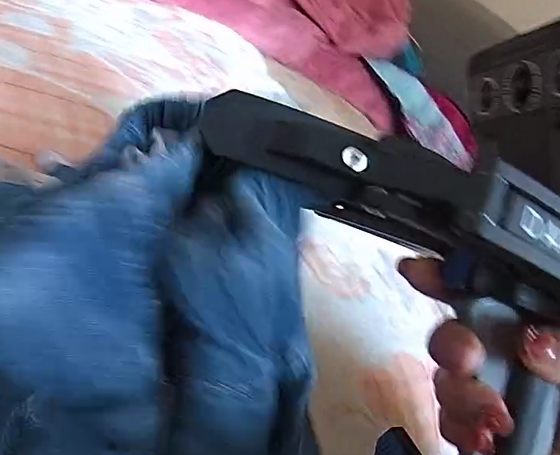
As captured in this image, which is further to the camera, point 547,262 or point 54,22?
point 54,22

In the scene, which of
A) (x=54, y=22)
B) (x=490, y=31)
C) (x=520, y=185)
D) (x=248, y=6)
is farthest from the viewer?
(x=490, y=31)

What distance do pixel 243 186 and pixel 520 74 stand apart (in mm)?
138

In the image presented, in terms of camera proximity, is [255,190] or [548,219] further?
[255,190]

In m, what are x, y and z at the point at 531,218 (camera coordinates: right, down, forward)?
(0.058, -0.004, 0.100)

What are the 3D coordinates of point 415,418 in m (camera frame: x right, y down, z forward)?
(0.105, 0.137, 0.327)

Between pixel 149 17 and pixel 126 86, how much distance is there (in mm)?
298

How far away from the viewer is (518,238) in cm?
10.0

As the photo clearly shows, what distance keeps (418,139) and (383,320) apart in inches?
35.73

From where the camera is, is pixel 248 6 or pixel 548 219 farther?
pixel 248 6

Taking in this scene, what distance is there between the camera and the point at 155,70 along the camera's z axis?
48.6 centimetres

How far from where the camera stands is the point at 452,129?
1202 millimetres

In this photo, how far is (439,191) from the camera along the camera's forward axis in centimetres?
10.7

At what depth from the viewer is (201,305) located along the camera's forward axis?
0.383ft

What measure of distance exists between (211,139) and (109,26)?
0.480m

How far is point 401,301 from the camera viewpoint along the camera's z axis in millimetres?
453

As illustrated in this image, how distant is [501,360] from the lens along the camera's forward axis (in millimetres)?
146

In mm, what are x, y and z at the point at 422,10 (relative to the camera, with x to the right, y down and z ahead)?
(579, -879, 1721)

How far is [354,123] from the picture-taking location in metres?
1.036

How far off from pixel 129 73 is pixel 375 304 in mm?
312

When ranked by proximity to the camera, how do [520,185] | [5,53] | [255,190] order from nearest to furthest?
[520,185], [255,190], [5,53]

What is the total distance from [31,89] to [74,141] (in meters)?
0.064

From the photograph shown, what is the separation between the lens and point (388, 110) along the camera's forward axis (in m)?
1.247
